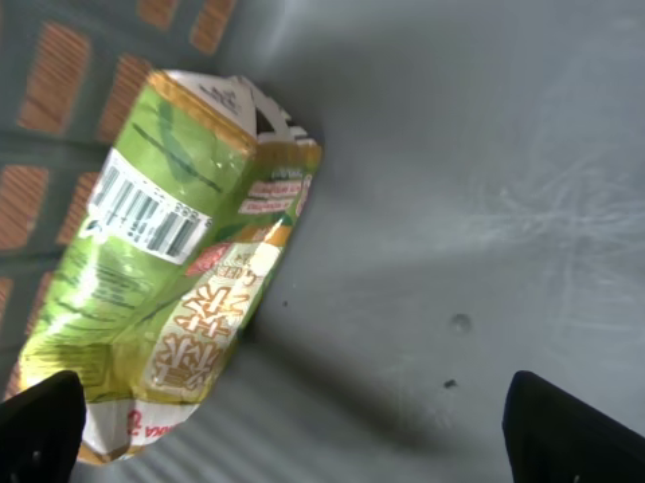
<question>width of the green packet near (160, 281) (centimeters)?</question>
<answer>7 cm or so.</answer>
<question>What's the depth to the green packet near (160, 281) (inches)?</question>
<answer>It's 5 in away.</answer>
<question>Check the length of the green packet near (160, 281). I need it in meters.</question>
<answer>Best guess, 0.13 m.</answer>
